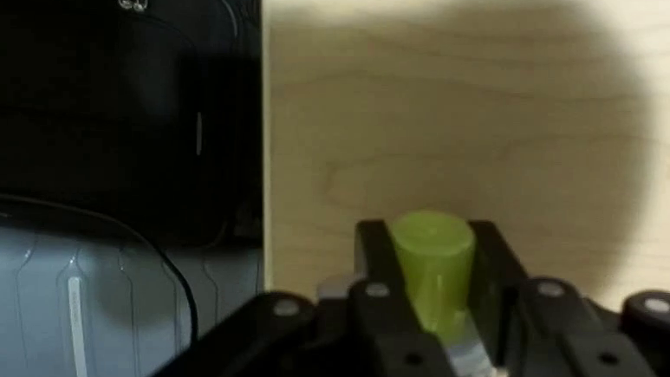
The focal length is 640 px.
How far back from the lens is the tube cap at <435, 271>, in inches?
6.0 inches
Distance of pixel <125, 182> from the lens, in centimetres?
77.0 centimetres
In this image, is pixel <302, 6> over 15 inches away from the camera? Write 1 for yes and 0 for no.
0
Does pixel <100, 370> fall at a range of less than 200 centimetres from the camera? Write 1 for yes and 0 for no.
1
